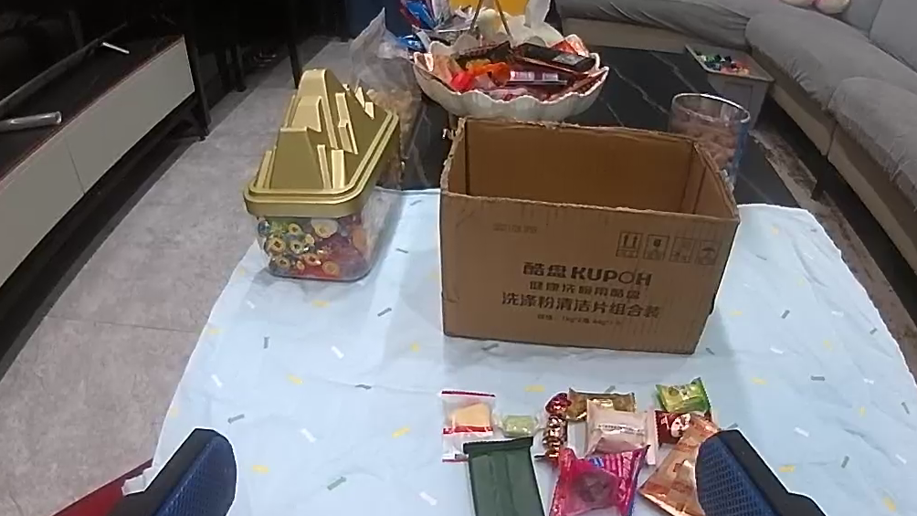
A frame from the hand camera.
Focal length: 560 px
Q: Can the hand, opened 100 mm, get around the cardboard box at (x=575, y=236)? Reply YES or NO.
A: NO
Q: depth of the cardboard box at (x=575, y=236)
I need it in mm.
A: 419 mm
